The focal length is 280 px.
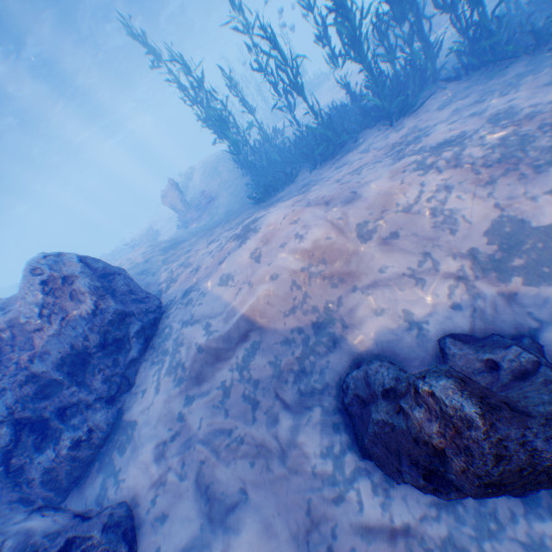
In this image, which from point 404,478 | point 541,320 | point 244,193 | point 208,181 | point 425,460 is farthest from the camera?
point 208,181

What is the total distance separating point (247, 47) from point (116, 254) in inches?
860

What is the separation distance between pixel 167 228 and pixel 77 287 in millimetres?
19585

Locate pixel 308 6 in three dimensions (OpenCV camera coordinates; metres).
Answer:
(1.03, -8.54, 8.75)

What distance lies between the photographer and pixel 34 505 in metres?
4.25

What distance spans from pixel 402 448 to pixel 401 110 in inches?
355

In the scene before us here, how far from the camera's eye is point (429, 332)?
3.99m

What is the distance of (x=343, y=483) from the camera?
11.8ft

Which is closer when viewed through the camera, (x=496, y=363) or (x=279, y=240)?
(x=496, y=363)

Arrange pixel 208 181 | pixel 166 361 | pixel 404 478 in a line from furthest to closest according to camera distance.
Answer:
pixel 208 181 > pixel 166 361 > pixel 404 478

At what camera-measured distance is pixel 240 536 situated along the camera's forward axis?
3.63 m

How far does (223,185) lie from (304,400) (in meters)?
14.8

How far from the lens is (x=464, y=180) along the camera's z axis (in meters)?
4.72

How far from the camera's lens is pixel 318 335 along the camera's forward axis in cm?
455

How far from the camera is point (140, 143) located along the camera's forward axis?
237 feet

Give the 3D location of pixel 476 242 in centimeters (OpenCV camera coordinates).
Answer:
(305, -50, 420)

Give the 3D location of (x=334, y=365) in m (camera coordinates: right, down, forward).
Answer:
(0.91, 1.39, 4.29)

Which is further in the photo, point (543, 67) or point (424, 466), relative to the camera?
point (543, 67)

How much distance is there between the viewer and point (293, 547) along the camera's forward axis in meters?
3.43

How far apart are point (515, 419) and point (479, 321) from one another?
2.07m

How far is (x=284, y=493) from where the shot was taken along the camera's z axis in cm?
373

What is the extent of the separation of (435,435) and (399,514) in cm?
178

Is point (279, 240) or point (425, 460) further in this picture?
point (279, 240)
